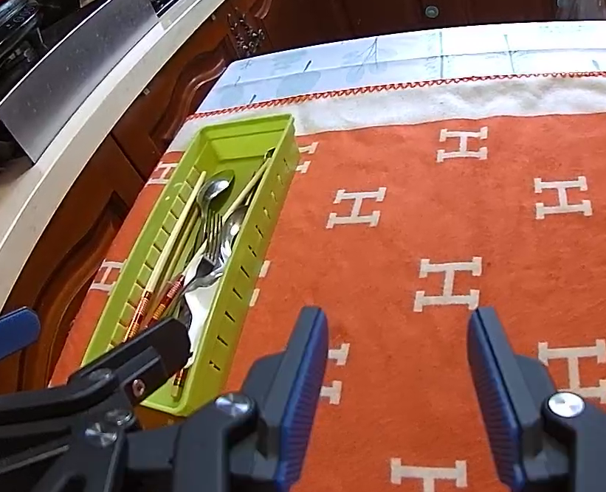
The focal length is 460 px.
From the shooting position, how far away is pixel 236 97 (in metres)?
0.601

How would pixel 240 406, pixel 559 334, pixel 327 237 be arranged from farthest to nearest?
1. pixel 327 237
2. pixel 559 334
3. pixel 240 406

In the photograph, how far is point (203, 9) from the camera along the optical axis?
2.289ft

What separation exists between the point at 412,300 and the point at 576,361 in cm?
12.4

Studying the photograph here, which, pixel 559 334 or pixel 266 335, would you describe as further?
pixel 266 335

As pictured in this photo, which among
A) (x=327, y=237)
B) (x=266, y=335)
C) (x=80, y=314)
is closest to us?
(x=266, y=335)

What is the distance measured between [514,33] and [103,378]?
0.578 m

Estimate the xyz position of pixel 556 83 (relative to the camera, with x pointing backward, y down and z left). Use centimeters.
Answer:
(-39.4, -16.9, -26.0)

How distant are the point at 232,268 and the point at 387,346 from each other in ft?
0.419

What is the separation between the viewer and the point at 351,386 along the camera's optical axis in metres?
0.293

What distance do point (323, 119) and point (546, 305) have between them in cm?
31.7

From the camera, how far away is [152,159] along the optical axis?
0.653 meters

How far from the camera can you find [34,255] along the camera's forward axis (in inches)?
18.26

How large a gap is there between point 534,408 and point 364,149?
14.95 inches

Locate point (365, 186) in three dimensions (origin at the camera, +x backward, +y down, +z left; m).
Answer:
(-0.401, -0.054, -0.056)

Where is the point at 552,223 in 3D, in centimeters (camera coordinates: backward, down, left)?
(-30.5, -1.5, -18.8)

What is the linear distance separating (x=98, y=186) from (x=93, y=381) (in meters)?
0.510

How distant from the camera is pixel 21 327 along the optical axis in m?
0.196

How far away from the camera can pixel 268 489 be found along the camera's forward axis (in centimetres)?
7.2

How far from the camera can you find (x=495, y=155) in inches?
14.47

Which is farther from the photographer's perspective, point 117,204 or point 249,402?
point 117,204

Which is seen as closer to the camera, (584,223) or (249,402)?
(249,402)

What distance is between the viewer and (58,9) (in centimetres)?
88.4
